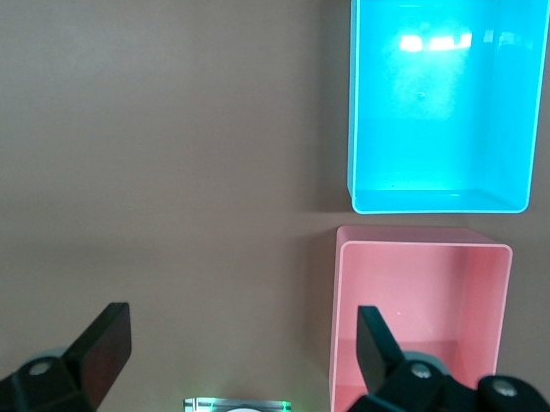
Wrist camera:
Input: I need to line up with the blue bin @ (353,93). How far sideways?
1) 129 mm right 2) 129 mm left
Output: 1)
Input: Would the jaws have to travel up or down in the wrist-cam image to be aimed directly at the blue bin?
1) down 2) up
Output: 2)
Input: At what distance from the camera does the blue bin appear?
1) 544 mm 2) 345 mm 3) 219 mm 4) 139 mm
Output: 1)
